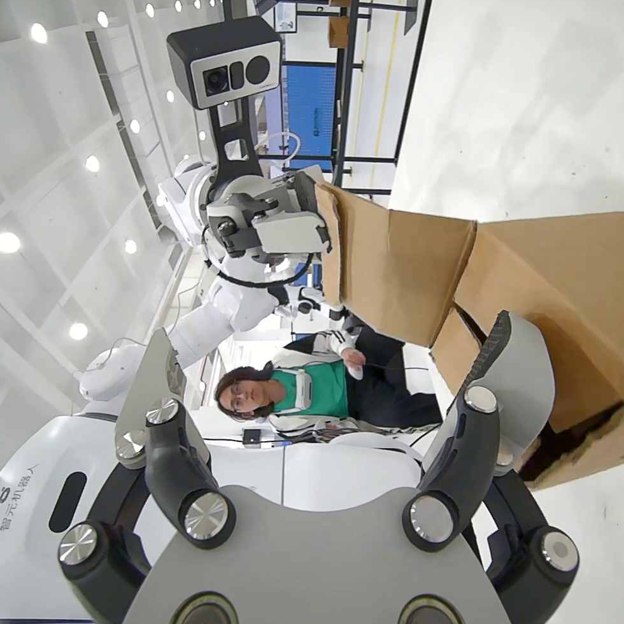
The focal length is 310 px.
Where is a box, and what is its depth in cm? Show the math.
Pixel: (339, 23)
Opposite edges: (337, 47), (338, 16)
Apparent span = sqrt((338 - 337)**2 + (47 - 16)**2) = 31 px
Real span ~ 9.6 cm
Distance from the camera = focal length * real span / apparent span = 310 * 9.6 / 31 = 96.0 cm
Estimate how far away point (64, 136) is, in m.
3.17
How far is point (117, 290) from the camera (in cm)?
402.3
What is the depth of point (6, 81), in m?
2.54
